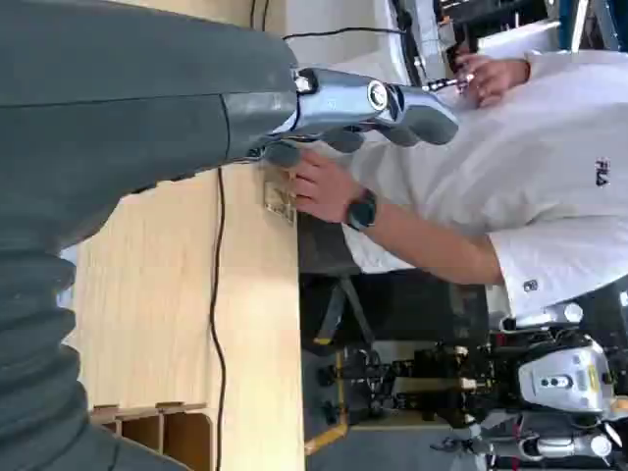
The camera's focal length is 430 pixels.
With pixel (541, 208) set to zero depth, pixel (399, 194) sits at 14.9 centimeters.
The depth of pixel (96, 378) is 37.4 centimeters.
The z-distance from the camera to pixel (482, 181) is 71.2 centimeters.
distance from pixel (541, 208) to the white T-shirt located at (563, 167) is roughly 7.5 centimeters
Along the camera's viewing axis, the white T-shirt located at (563, 167) is 64.9 centimeters out.
Pixel (599, 183) lies at roughly 62.6 centimeters from the camera.
